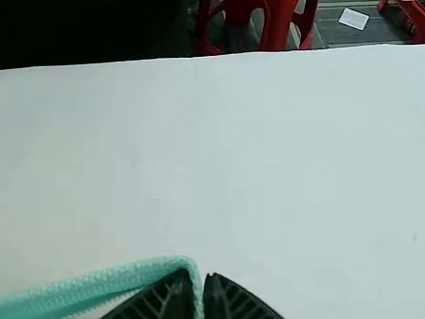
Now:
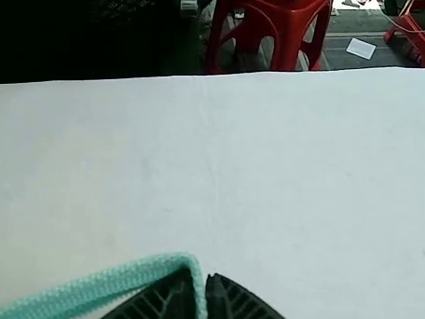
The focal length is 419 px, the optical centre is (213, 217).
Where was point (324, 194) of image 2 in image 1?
[315, 180]
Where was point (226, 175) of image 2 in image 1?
[216, 164]
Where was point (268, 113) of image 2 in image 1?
[258, 98]
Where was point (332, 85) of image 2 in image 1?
[322, 66]
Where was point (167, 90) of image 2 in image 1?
[153, 76]
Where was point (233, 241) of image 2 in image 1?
[224, 231]
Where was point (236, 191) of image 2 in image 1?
[226, 180]
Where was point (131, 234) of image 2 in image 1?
[121, 227]
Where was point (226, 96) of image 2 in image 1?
[213, 81]
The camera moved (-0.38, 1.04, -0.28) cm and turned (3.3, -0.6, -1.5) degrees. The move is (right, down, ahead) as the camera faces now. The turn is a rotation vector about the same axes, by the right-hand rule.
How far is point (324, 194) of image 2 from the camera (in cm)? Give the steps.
Match in image 1: (315, 180)
Lens distortion: small
With the camera's turn undone = (315, 180) rotated by (-3.3, 0.6, 1.5) degrees = (320, 207)
Shift in y = 207 − 194 = 13 px
Pixels from centre = 207 − 217 = -10 px
Depth = (focal length × move down − pixels from centre × move ahead) / shift = (419 × 1.04 − (-10) × (-0.28)) / 13 = (435.76 − 2.8) / 13 = 432.96 / 13 = 33.3 cm
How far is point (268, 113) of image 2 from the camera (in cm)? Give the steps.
Match in image 1: (258, 98)
Lens distortion: small
With the camera's turn undone = (258, 98) rotated by (-3.3, 0.6, 1.5) degrees = (265, 125)
Shift in y = 125 − 113 = 12 px
Pixels from centre = 125 − 217 = -92 px
Depth = (focal length × move down − pixels from centre × move ahead) / shift = (419 × 1.04 − (-92) × (-0.28)) / 12 = (435.76 − 25.76) / 12 = 410 / 12 = 34.2 cm
